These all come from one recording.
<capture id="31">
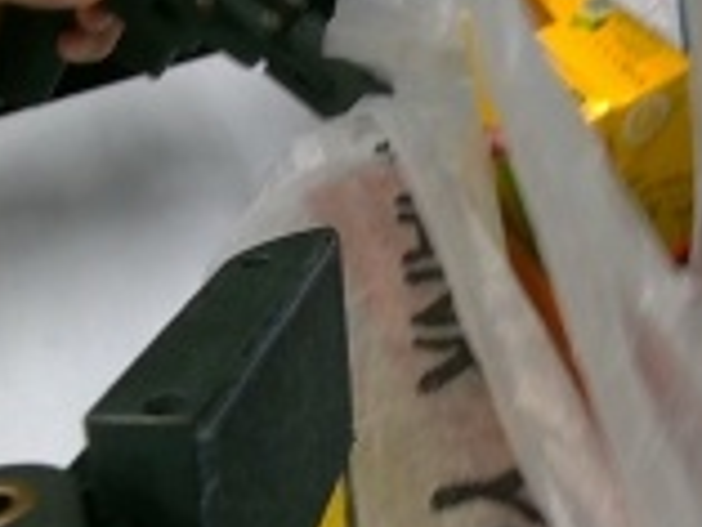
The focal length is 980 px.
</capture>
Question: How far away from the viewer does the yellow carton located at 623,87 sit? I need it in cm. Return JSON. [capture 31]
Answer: {"answer_cm": 23}

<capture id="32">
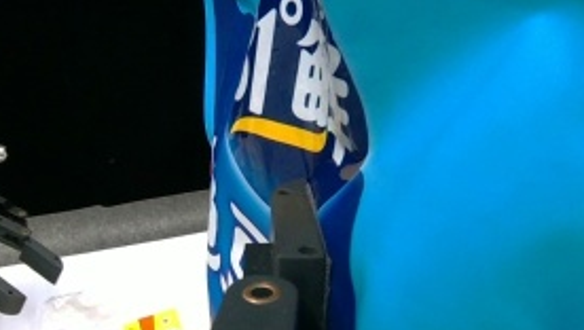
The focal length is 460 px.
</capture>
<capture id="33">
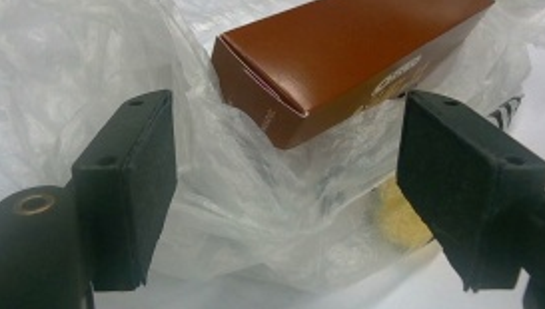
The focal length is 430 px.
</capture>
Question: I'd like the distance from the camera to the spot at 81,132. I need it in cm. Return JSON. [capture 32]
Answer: {"answer_cm": 121}

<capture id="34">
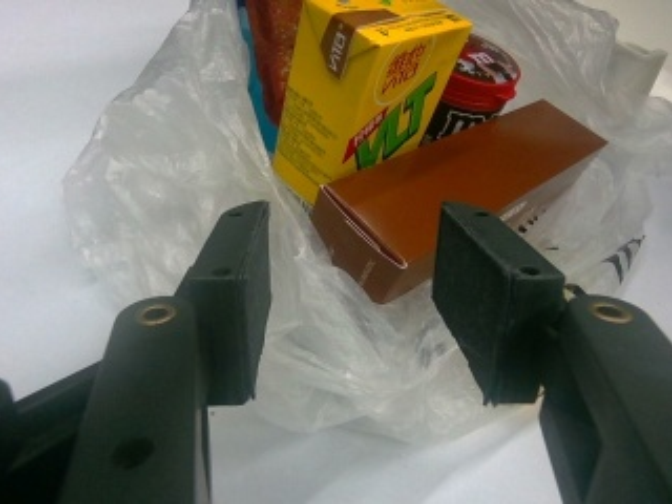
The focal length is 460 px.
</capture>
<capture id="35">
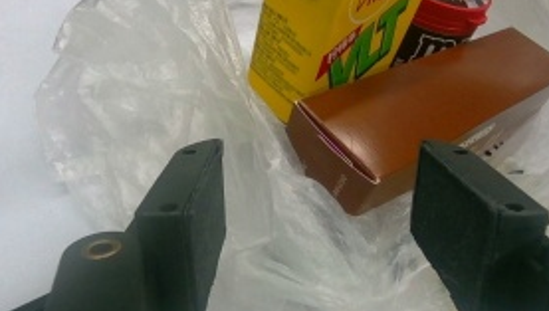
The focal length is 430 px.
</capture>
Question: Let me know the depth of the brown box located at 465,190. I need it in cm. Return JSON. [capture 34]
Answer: {"answer_cm": 20}

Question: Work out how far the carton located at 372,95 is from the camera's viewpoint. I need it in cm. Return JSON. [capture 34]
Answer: {"answer_cm": 18}

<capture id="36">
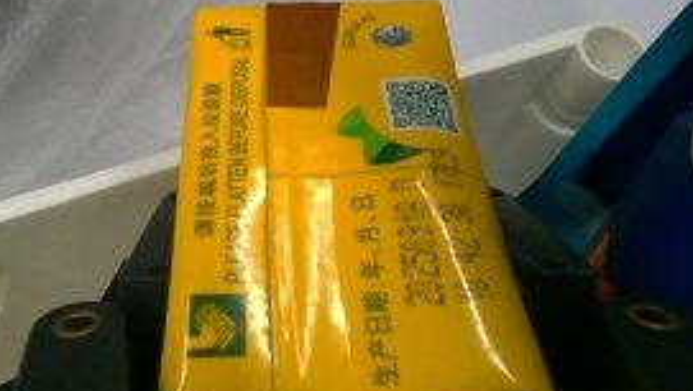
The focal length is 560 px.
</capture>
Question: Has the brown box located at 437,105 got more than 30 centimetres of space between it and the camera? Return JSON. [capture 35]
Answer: {"answer": false}

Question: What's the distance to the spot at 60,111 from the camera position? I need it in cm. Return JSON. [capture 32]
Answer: {"answer_cm": 115}

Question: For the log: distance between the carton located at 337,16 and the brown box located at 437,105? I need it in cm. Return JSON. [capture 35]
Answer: {"answer_cm": 6}

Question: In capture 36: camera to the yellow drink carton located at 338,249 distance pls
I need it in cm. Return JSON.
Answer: {"answer_cm": 7}

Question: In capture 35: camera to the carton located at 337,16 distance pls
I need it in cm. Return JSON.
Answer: {"answer_cm": 17}

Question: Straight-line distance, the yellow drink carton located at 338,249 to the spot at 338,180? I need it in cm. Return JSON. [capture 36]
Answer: {"answer_cm": 1}

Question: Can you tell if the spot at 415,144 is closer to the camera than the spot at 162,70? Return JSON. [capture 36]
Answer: {"answer": true}

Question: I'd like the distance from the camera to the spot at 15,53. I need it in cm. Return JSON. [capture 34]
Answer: {"answer_cm": 29}

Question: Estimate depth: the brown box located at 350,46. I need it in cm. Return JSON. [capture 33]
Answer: {"answer_cm": 18}

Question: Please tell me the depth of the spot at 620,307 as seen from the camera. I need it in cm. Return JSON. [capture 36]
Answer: {"answer_cm": 7}

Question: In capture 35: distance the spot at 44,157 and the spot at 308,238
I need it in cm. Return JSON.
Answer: {"answer_cm": 13}

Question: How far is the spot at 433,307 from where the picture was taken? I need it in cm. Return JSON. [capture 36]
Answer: {"answer_cm": 7}

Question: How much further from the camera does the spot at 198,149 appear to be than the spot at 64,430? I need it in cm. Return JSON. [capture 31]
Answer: {"answer_cm": 9}

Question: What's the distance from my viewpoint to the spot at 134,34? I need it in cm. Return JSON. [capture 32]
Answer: {"answer_cm": 110}

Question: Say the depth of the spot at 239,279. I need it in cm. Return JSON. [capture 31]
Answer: {"answer_cm": 9}

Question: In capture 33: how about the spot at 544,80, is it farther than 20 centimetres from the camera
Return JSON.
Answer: {"answer": true}

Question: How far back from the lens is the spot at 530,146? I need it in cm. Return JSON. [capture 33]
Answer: {"answer_cm": 28}

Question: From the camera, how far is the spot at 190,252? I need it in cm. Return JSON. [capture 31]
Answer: {"answer_cm": 39}

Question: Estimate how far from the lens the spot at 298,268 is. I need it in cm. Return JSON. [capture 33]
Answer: {"answer_cm": 15}

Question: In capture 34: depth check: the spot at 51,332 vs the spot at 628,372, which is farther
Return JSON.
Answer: {"answer": "spot at 51,332"}

